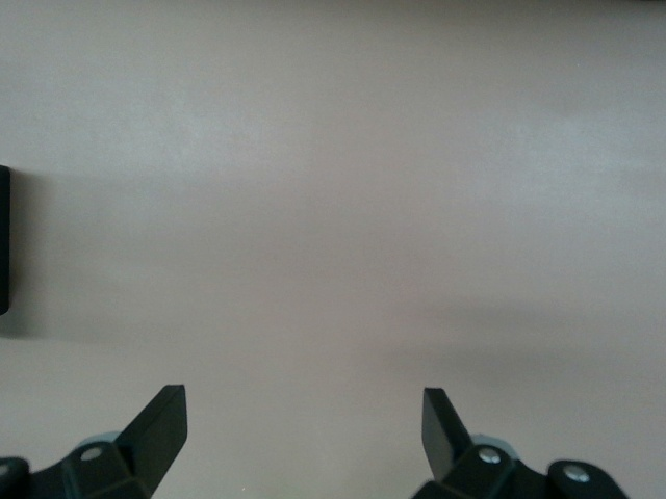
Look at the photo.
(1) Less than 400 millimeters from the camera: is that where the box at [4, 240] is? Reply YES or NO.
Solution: NO
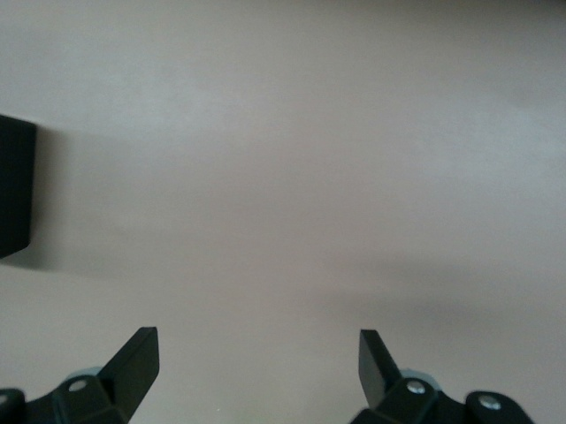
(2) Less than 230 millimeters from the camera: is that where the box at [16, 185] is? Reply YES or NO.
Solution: NO
